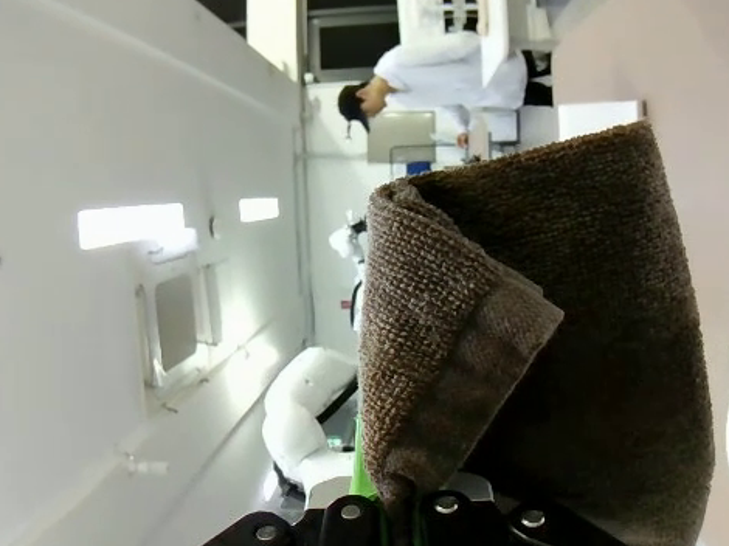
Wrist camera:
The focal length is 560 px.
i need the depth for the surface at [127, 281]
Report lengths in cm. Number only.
273.5
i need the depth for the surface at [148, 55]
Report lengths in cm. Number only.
293.5
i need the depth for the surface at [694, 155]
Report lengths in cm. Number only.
48.0
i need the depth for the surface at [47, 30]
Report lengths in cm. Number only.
203.9
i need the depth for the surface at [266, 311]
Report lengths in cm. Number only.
461.8
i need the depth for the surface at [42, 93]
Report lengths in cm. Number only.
205.2
